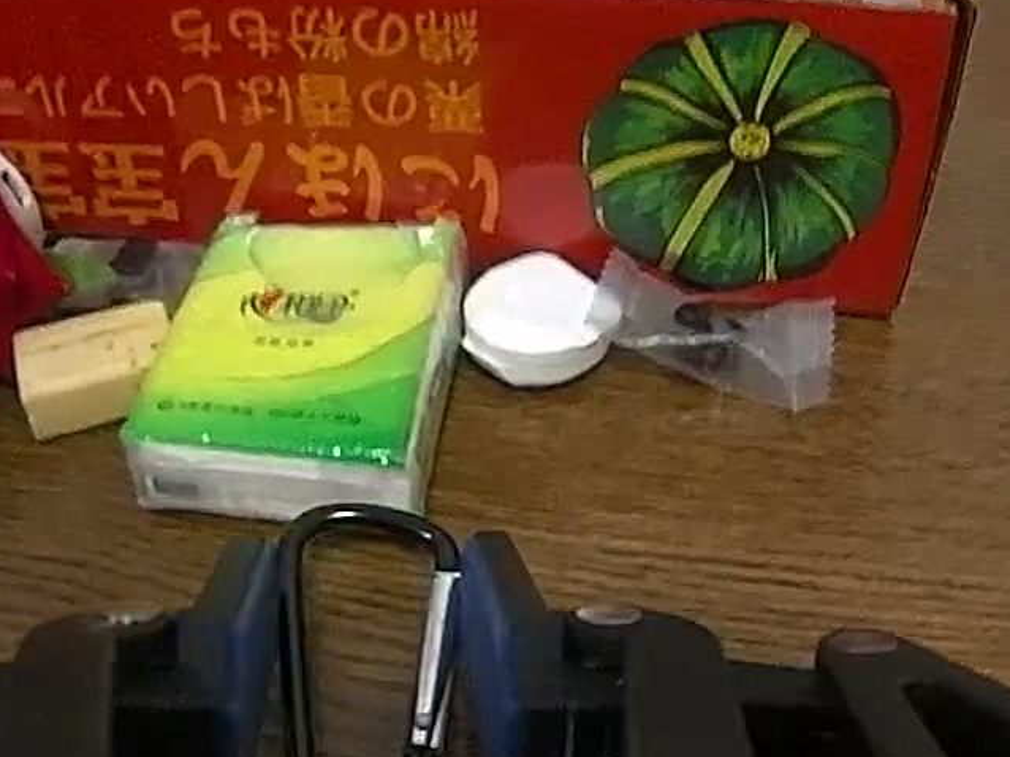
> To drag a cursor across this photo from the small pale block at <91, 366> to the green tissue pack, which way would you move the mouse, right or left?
right
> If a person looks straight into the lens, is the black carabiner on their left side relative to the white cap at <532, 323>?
no
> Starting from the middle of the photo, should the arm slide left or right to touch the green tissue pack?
left
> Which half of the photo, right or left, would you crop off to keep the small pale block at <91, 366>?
right
